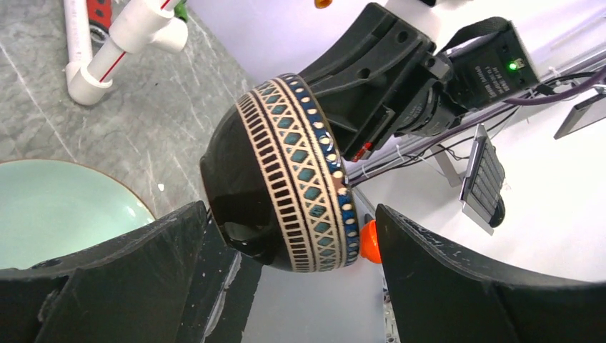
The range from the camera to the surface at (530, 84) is 0.23 m.
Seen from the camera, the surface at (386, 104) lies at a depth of 0.22 m.
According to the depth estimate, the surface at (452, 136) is 0.75 m from the camera.
